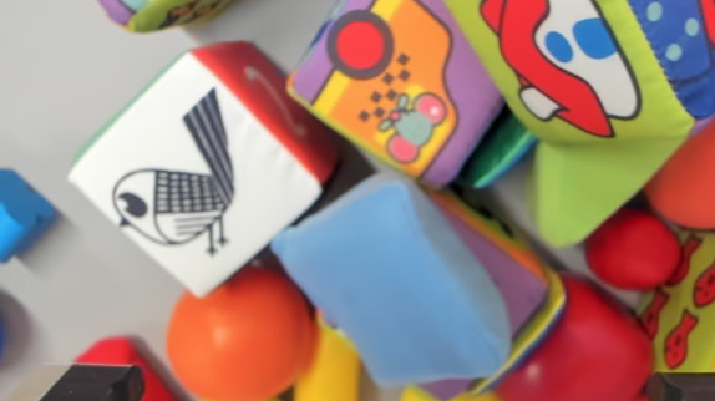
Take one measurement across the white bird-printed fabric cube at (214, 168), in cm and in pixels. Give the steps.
Physical size ≈ 7.8 cm
Edges: (143, 92), (275, 233)
Apparent size = √((275 - 143)² + (233 - 92)²) = 193 px
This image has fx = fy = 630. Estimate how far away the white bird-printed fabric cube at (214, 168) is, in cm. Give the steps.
Depth = focal length × physical size / apparent size = 630 × 7.8 / 193 = 25.5 cm
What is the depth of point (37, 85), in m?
0.33
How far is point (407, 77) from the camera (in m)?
0.25
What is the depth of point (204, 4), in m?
0.28
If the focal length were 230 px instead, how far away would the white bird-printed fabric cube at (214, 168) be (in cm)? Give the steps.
Depth = focal length × physical size / apparent size = 230 × 7.8 / 193 = 9.3 cm
